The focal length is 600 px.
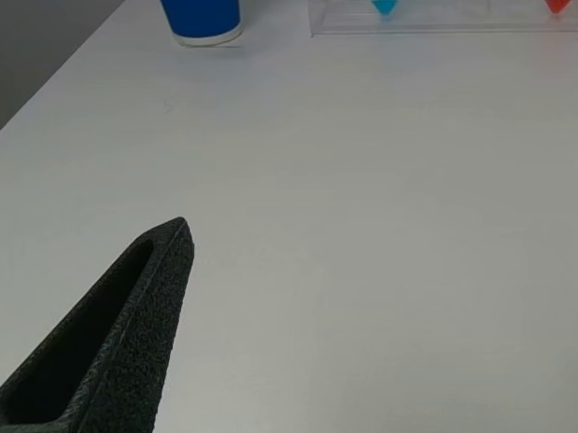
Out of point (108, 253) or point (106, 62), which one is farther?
point (106, 62)

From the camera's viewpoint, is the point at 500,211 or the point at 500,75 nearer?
the point at 500,211

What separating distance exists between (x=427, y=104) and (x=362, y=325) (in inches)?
8.26

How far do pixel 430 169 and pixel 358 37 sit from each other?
0.206m

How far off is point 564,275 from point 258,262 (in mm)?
159

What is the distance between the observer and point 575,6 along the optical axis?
489 millimetres

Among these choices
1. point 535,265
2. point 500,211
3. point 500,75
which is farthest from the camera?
point 500,75

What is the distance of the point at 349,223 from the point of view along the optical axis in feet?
1.115

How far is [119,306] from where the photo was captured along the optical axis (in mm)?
100

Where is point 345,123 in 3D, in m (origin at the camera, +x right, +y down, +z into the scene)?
(0.041, -0.065, 0.424)

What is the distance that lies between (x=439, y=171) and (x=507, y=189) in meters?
0.045

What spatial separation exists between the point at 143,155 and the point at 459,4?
302 millimetres

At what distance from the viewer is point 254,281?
31.4cm

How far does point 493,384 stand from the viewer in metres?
0.244

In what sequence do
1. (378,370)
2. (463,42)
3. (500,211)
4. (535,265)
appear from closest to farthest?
(378,370) < (535,265) < (500,211) < (463,42)

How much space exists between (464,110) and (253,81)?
16.8 cm

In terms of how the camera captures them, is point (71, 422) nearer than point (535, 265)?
Yes

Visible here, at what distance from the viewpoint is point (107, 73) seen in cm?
52.7

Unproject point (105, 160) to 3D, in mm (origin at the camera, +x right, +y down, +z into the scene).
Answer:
(-117, -36, 423)

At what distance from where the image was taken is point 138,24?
1.983ft

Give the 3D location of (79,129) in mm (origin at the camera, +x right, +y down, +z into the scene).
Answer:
(-144, -61, 459)

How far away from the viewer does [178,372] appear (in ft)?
0.907

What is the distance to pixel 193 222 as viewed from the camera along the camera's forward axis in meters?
0.358
